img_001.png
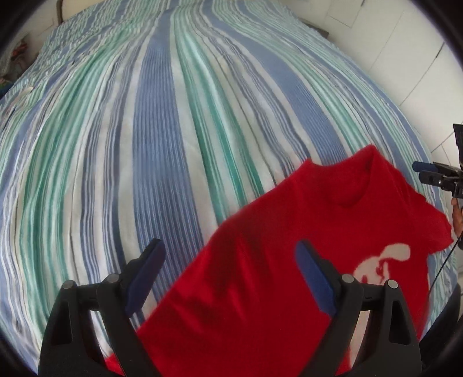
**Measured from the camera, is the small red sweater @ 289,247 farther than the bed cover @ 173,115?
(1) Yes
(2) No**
(2) No

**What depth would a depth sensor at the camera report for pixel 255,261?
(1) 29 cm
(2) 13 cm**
(2) 13 cm

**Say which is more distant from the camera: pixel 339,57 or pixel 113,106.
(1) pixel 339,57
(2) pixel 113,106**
(1) pixel 339,57

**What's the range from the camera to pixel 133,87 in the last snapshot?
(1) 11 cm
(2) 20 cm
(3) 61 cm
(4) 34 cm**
(2) 20 cm

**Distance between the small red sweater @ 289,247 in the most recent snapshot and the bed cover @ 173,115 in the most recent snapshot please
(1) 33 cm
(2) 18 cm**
(2) 18 cm

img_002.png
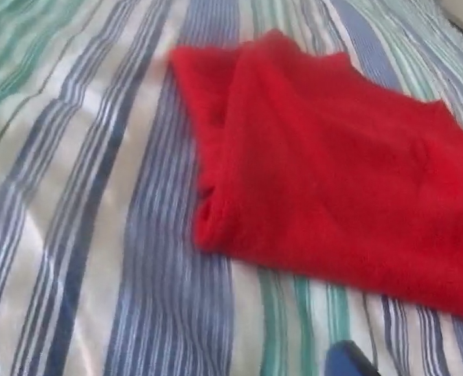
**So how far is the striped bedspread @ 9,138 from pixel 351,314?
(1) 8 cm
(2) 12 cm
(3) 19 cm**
(3) 19 cm

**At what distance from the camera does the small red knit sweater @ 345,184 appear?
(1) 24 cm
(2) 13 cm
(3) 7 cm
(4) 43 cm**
(1) 24 cm

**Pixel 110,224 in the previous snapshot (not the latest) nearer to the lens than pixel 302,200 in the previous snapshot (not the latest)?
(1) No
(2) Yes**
(2) Yes

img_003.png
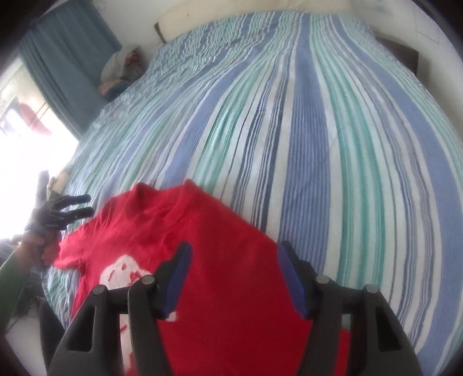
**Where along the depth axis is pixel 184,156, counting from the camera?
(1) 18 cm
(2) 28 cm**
(2) 28 cm

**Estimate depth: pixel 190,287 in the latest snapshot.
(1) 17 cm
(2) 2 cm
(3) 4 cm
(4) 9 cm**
(1) 17 cm

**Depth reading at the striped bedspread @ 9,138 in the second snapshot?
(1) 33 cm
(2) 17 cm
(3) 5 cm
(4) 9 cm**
(2) 17 cm

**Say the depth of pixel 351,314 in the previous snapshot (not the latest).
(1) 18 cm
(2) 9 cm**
(1) 18 cm

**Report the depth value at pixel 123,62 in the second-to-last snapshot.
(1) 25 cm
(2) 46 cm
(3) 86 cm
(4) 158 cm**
(1) 25 cm

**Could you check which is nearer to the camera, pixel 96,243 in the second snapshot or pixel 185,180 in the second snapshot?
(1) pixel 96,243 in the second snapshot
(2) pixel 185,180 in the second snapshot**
(1) pixel 96,243 in the second snapshot

